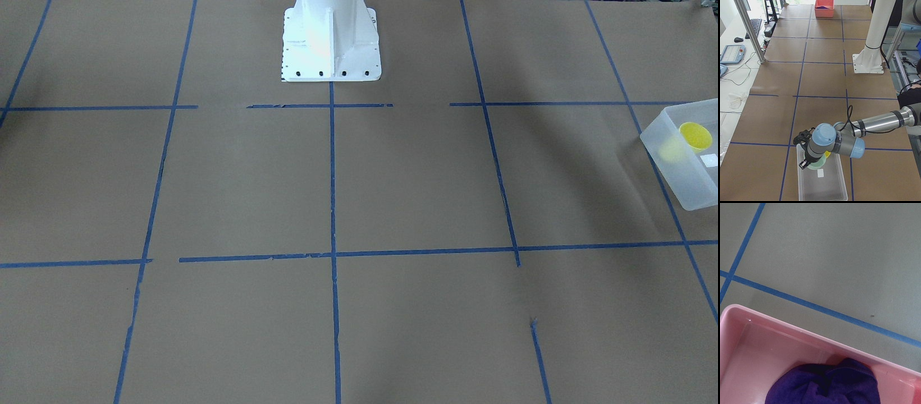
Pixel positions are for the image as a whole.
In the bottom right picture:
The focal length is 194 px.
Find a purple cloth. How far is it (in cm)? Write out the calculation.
Location: (826, 383)
Edges: (777, 381), (876, 381)
Apparent span = 876 - 777 = 99 px
Actual span ≈ 15.8 cm
Distance from the camera = focal length * actual span / apparent span = 194 * 15.8 / 99 = 31.0 cm
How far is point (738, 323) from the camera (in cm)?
29.0
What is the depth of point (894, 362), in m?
0.334
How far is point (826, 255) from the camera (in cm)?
36.2
